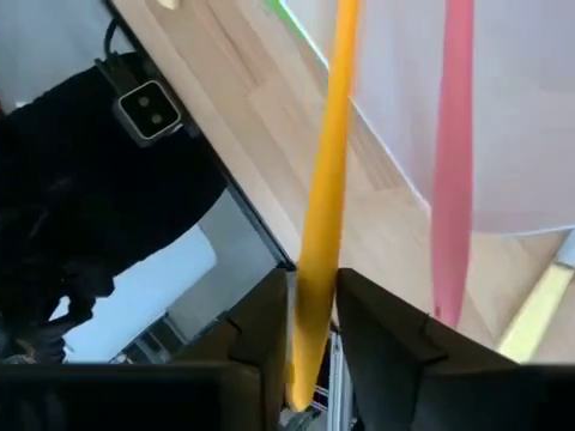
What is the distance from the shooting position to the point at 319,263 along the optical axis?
0.10m

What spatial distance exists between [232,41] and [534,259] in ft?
0.75

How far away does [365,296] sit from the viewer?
3.34 inches

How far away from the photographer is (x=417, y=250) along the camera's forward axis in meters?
0.27

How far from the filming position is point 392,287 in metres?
0.31

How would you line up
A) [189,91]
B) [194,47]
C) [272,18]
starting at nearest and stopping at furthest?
[272,18]
[194,47]
[189,91]

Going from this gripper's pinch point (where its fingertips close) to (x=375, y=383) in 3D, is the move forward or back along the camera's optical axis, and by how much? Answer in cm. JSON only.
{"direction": "back", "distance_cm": 3.2}

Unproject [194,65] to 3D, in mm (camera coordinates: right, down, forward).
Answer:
(-76, -122, 310)

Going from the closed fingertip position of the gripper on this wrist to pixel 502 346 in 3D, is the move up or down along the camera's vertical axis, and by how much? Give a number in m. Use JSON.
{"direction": "down", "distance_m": 0.069}

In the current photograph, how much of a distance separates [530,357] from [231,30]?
11.23 inches

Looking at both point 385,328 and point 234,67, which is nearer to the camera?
point 385,328

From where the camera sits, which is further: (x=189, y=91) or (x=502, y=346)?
(x=189, y=91)

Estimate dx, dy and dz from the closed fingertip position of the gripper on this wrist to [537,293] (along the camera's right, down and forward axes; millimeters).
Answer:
(132, 25, 109)

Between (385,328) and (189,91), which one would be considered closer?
(385,328)

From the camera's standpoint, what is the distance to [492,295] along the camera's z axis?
9.52 inches

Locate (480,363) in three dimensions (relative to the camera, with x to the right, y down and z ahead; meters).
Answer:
(0.029, 0.022, 0.058)

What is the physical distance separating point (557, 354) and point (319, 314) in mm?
206

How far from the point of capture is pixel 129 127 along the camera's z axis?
13.45 inches

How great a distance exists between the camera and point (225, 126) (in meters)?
0.33

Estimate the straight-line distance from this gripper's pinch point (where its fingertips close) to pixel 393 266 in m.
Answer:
0.20

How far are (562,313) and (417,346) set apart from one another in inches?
7.92

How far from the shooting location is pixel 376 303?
81mm

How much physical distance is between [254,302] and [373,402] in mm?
32

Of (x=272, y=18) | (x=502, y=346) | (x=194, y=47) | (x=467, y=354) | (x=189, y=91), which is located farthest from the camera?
(x=189, y=91)

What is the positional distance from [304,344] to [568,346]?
199 mm

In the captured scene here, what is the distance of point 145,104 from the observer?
345mm

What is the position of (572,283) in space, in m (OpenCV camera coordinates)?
(0.145, 0.034, 0.201)
